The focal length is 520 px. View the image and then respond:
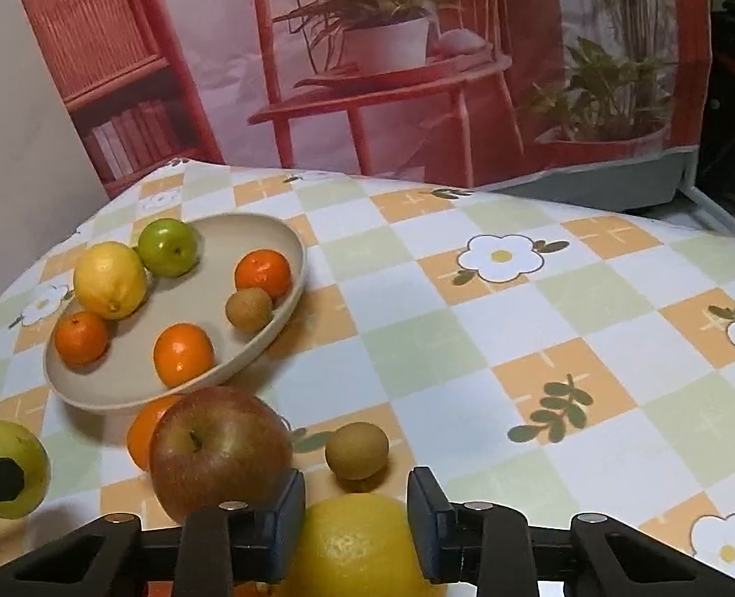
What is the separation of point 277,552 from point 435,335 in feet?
0.686

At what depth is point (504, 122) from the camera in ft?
3.029

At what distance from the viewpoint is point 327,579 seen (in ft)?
0.366

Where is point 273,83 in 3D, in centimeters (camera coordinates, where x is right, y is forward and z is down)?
(-14.9, 79.5, -35.5)

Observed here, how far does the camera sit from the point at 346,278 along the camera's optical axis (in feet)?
1.161

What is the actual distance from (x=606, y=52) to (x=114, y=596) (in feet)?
3.572

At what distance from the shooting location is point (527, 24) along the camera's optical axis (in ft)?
2.676

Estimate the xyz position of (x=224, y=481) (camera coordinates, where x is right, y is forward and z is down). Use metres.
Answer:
(-0.054, 0.183, 0.068)

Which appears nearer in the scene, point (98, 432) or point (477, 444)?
point (477, 444)

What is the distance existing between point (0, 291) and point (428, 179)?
1129 millimetres

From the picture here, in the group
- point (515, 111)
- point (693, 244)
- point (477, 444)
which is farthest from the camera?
point (515, 111)

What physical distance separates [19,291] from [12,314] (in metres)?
0.045

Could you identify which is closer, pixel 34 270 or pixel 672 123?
pixel 34 270

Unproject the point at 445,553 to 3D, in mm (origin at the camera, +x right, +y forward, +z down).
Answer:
(16, 93, 50)

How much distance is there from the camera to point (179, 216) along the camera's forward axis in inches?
19.29

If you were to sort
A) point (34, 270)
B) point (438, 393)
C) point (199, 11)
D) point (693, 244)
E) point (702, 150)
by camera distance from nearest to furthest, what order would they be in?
point (438, 393), point (693, 244), point (34, 270), point (199, 11), point (702, 150)

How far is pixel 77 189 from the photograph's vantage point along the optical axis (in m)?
1.075

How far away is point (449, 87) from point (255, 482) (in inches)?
32.67

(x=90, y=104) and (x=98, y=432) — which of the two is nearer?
(x=98, y=432)

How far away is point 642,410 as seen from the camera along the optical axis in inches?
8.88

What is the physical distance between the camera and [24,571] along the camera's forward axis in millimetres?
58

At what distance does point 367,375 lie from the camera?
280 millimetres

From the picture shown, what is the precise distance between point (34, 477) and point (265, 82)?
738 millimetres
